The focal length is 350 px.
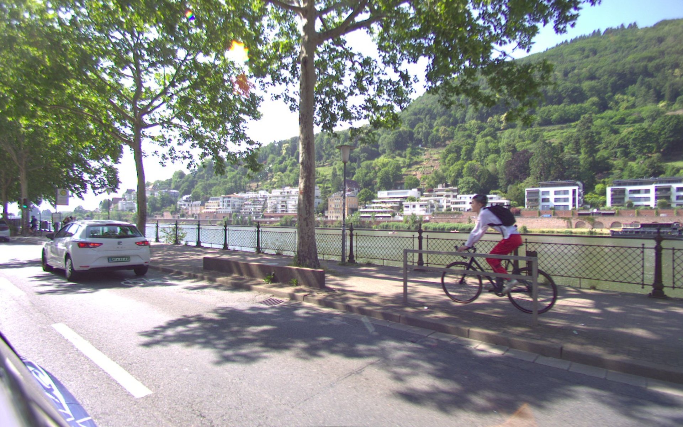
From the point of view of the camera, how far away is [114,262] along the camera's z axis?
7.98 meters

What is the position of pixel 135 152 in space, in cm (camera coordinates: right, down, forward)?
(-1155, -335, 2042)

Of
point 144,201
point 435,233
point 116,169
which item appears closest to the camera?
point 435,233

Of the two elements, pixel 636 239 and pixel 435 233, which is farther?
pixel 435 233

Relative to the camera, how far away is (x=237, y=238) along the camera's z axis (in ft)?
51.1

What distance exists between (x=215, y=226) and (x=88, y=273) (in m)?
9.00

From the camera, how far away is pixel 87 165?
133 ft

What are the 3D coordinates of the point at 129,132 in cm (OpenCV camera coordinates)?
(-1254, -468, 2149)

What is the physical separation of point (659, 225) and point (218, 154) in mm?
19192

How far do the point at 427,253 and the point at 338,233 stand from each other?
329 centimetres

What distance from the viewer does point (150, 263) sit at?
8.59 m

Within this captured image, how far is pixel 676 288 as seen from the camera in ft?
21.8

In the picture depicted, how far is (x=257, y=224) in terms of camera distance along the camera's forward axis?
48.7 feet

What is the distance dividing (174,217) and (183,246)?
12.9ft

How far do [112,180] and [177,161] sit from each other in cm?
2044

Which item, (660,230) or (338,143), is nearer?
(660,230)

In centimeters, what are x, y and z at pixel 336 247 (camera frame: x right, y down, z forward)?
(1, 116, 1192)

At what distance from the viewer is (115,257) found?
776 centimetres

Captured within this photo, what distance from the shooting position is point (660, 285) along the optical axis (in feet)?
21.7

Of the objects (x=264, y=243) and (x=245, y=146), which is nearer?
(x=264, y=243)

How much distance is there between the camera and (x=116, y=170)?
37.4 m

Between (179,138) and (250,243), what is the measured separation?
9.74 m

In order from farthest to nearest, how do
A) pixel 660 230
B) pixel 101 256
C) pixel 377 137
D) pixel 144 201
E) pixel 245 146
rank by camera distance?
pixel 245 146
pixel 144 201
pixel 377 137
pixel 101 256
pixel 660 230
